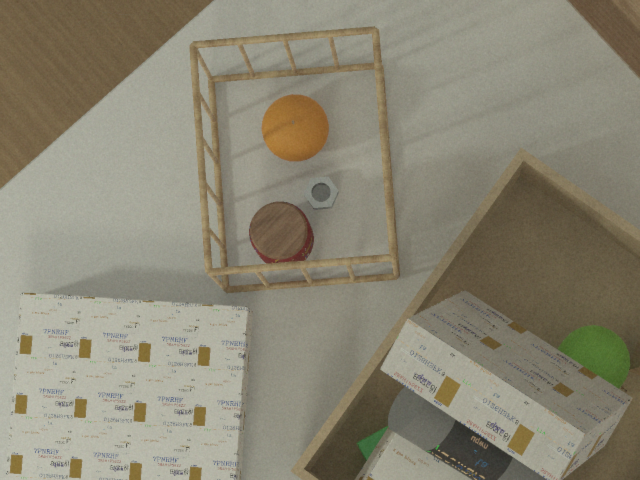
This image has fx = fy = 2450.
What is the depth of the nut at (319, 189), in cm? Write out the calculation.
Actual size ≈ 3.7 cm
Edge pixels: (311, 178), (331, 207)
Apparent size = sqrt((331 - 311)^2 + (207 - 178)^2) = 35 px
Distance from the camera = focal length * actual size / apparent size = 2450 * 3.7 / 35 = 259.0 cm
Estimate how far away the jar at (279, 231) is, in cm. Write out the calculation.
Actual size ≈ 6.4 cm
Edge pixels: (249, 234), (311, 229)
Apparent size = sqrt((311 - 249)^2 + (234 - 229)^2) = 62 px
Distance from the camera = focal length * actual size / apparent size = 2450 * 6.4 / 62 = 252.9 cm
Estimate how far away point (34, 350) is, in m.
2.528
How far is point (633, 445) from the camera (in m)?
2.550
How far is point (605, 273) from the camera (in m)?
2.571
